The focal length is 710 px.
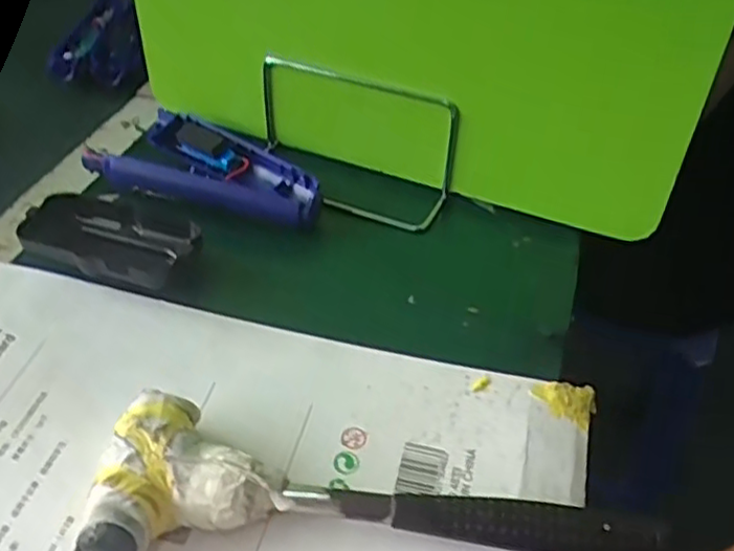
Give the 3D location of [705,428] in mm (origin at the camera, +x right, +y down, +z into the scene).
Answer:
(472, 214, 995)

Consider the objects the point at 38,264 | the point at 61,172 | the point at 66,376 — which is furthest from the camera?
the point at 61,172

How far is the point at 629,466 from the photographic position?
1.06 meters

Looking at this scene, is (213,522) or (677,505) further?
(677,505)

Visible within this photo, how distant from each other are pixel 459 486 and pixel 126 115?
1.452 ft

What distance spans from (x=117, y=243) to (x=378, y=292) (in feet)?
0.58

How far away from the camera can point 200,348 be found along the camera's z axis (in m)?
0.41

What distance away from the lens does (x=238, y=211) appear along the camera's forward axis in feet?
1.59

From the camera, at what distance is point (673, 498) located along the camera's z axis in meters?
1.07

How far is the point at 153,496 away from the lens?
0.31 m

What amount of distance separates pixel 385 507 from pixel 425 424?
61 millimetres

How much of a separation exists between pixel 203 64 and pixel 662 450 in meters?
0.84

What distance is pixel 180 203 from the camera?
48.8cm

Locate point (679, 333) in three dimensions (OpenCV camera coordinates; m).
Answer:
(0.377, 0.070, 0.860)

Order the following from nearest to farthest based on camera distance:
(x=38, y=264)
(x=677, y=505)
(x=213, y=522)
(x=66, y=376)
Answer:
(x=213, y=522) < (x=66, y=376) < (x=38, y=264) < (x=677, y=505)

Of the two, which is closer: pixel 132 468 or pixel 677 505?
pixel 132 468

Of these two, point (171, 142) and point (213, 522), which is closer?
point (213, 522)

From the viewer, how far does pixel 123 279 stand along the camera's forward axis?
0.43 meters

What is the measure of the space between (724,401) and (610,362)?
17.6cm

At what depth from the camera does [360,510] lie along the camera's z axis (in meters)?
0.32

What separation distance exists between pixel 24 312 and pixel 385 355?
0.21 m

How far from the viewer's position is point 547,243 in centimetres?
48.4

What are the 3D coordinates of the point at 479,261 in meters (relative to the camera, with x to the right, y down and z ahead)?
(0.075, -0.009, 0.477)
